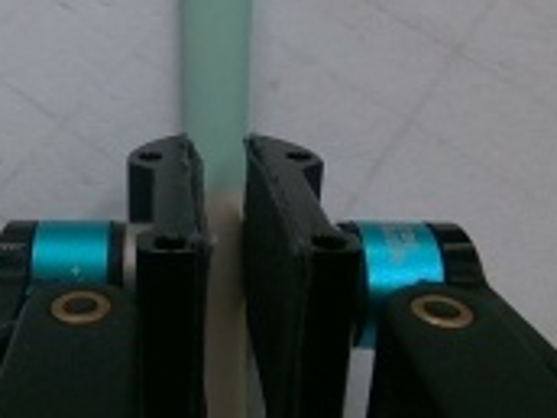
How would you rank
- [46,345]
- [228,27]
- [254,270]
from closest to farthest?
[46,345] < [254,270] < [228,27]

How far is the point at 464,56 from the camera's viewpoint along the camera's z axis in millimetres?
139

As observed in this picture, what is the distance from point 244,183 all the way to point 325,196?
0.022m

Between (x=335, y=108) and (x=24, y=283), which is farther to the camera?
(x=335, y=108)

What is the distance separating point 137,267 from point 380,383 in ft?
0.089

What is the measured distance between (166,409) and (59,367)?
0.071 feet

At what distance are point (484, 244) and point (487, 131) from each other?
22 millimetres

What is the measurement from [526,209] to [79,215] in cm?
7.4

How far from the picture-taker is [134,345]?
0.063 meters

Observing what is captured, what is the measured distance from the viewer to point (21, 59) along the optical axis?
11.9cm

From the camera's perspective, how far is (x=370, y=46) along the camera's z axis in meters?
0.135

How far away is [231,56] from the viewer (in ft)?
0.390

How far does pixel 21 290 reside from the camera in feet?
0.243

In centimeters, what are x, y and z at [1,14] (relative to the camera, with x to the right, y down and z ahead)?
(-5.1, -3.6, 12.2)

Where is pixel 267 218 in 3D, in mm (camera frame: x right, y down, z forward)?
(-2, 1, 87)

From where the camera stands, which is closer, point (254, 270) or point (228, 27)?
point (254, 270)

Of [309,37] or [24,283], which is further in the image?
[309,37]

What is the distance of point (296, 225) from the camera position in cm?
7.9

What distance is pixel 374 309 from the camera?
0.079 m

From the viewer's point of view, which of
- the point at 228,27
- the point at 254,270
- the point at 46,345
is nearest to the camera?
the point at 46,345

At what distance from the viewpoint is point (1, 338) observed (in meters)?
0.068

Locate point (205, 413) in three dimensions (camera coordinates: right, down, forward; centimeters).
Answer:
(-0.9, 2.4, 8.5)
